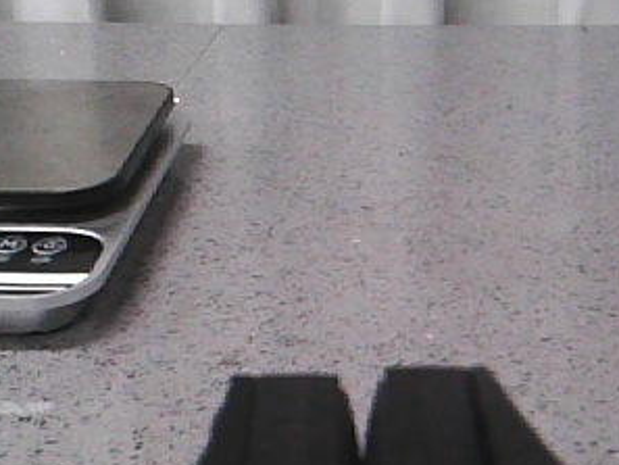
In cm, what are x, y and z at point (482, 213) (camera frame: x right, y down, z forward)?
(7.5, -0.8, 44.5)

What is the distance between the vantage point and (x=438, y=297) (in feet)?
1.23

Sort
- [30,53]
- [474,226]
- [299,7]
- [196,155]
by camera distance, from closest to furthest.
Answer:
1. [474,226]
2. [196,155]
3. [30,53]
4. [299,7]

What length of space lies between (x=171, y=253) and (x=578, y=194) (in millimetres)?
186

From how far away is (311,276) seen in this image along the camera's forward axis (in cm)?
39.3

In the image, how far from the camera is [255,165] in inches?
19.75

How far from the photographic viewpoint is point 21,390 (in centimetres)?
32.5

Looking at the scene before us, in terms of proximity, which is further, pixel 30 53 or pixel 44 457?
pixel 30 53

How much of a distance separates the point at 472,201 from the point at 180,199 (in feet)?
0.43

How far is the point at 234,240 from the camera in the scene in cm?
42.3

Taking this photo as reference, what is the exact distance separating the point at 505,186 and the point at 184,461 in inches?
9.29

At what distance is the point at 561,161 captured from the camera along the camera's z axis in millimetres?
503

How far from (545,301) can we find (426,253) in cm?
5.6

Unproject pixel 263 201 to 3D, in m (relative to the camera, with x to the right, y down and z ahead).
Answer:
(-0.021, -0.014, 0.460)

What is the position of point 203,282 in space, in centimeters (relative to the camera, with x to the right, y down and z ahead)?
(-4.0, 1.9, 38.8)

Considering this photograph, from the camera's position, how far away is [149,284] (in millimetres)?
387

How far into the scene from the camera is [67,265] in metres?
0.35

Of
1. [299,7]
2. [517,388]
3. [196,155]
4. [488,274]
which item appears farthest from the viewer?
[299,7]

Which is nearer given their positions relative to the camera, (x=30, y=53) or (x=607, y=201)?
(x=607, y=201)

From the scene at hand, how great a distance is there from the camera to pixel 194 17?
81.3 centimetres

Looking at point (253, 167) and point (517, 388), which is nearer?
point (517, 388)

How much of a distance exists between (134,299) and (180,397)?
0.07 m

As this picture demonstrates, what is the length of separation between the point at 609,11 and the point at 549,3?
4.6 cm
